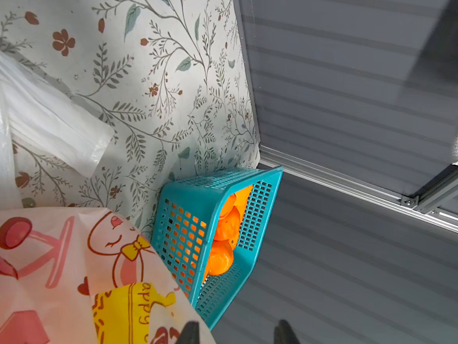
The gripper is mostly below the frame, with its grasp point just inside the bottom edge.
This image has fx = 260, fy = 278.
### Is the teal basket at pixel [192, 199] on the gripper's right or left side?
left

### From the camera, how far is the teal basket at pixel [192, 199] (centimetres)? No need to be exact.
33 cm

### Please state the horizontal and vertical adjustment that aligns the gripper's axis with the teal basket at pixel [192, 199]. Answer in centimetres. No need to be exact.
left 5 cm, down 8 cm

